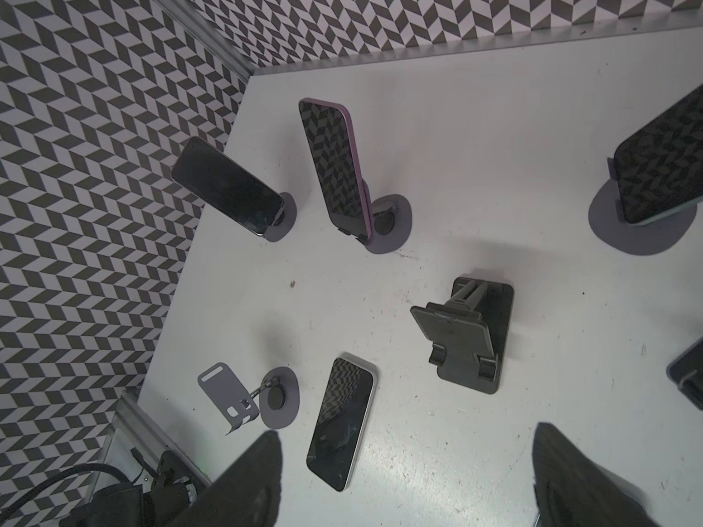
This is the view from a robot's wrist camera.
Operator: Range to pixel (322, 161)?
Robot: 34.6 cm from the camera.
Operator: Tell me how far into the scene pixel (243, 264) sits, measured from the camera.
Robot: 60.1 cm from the camera.
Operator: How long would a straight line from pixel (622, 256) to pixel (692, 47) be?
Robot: Around 21.7 cm.
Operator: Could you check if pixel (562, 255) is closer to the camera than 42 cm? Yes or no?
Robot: yes
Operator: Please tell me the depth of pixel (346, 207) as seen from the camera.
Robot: It's about 36.7 cm away.
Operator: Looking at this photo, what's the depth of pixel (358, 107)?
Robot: Pixel (358, 107) sits about 52.1 cm away.
